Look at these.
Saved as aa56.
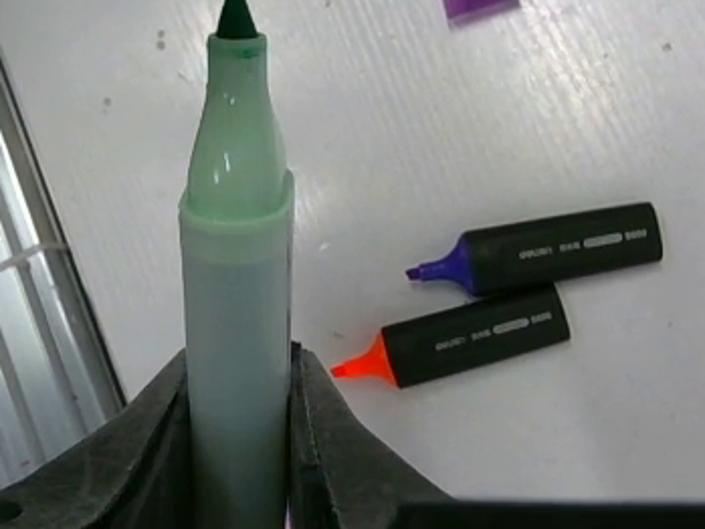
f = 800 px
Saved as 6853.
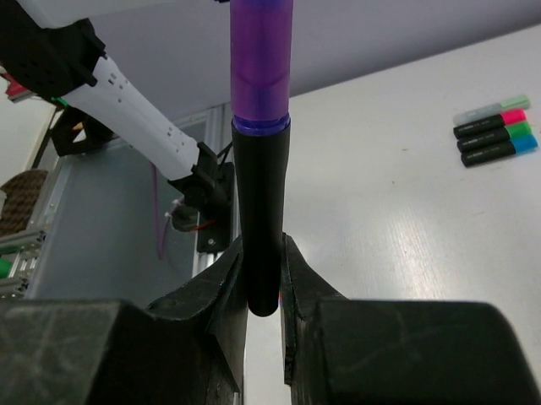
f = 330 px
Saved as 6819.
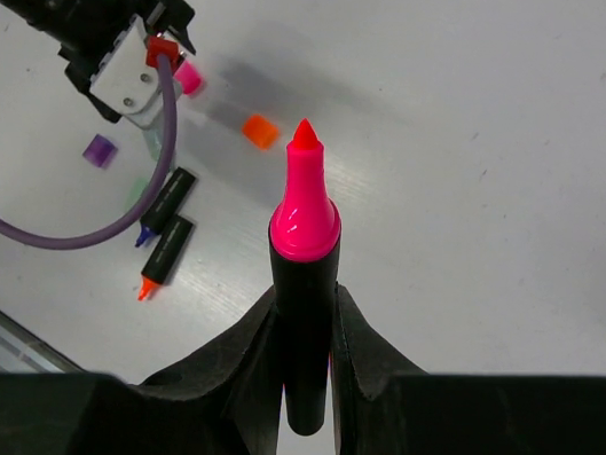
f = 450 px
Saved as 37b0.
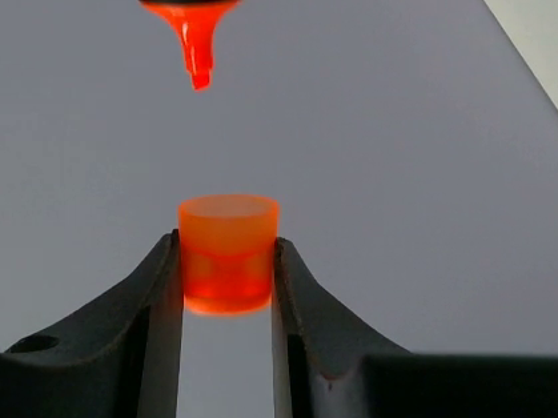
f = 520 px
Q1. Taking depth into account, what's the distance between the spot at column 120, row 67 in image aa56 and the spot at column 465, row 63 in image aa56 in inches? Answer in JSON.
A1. {"estimate_in": 6.5}

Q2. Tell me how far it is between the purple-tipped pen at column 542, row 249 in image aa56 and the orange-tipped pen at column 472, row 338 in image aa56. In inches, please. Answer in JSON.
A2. {"estimate_in": 1.8}

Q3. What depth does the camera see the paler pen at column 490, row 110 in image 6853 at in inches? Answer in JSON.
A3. {"estimate_in": 22.4}

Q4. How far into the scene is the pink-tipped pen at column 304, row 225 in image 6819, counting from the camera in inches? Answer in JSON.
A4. {"estimate_in": 3.9}

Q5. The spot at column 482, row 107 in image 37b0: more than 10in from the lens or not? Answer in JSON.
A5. {"estimate": true}

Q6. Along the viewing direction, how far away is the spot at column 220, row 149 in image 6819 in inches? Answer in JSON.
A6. {"estimate_in": 19.2}

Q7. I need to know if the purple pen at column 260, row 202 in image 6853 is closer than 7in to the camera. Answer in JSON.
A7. {"estimate": true}

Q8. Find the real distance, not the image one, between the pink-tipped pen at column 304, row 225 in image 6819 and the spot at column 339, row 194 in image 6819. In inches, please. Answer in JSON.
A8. {"estimate_in": 13.7}

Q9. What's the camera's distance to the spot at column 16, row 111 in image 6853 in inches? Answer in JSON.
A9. {"estimate_in": 87.9}

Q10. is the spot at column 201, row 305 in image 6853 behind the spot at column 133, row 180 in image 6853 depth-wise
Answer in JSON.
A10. {"estimate": false}

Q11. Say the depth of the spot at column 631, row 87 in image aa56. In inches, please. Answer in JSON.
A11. {"estimate_in": 13.0}

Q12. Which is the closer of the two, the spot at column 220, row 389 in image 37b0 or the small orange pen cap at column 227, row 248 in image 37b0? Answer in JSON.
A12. {"estimate": "small orange pen cap at column 227, row 248 in image 37b0"}

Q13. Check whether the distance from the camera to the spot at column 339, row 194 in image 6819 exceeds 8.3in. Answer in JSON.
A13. {"estimate": true}

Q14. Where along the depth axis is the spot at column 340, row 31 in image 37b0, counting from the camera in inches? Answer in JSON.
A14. {"estimate_in": 23.8}

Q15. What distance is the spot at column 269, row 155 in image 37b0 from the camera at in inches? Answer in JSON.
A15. {"estimate_in": 24.4}

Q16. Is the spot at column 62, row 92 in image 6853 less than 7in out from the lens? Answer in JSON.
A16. {"estimate": false}

